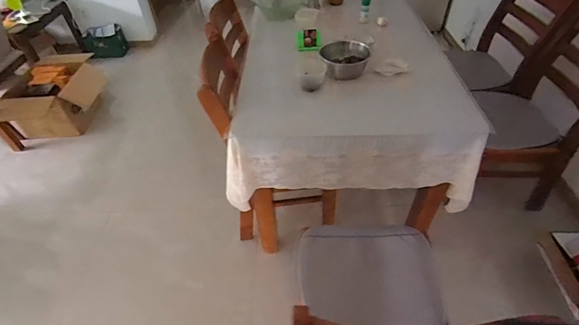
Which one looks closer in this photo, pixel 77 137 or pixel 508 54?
pixel 508 54

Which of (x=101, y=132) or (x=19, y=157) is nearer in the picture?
(x=19, y=157)

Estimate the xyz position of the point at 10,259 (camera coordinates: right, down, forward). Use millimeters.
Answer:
(-1539, 533, 1794)

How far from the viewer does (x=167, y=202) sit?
182.9 cm

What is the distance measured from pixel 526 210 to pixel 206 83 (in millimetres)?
1598

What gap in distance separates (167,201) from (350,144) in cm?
124.1

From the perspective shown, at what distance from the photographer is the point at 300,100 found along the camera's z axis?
117.8cm

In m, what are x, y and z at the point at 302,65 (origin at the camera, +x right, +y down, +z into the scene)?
(0.047, -0.351, 1.181)

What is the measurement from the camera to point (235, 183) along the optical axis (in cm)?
109.8

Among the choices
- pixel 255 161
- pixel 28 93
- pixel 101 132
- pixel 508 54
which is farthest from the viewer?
pixel 101 132

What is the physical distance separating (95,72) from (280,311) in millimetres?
2032

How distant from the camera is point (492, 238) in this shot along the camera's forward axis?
5.454ft

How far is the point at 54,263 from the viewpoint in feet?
6.442

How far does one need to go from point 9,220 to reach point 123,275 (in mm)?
940

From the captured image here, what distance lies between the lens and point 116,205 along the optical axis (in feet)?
6.326

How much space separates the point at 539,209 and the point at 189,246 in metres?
1.693

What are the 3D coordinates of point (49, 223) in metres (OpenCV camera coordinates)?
(-1.442, 0.368, 1.950)

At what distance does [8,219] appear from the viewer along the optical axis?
5.912ft

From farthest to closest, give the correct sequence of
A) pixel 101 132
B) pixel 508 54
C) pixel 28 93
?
pixel 101 132 → pixel 28 93 → pixel 508 54

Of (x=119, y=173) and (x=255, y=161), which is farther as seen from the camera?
(x=119, y=173)

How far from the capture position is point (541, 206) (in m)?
1.559

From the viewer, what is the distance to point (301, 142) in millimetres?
1023

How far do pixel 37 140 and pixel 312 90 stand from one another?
1931 millimetres
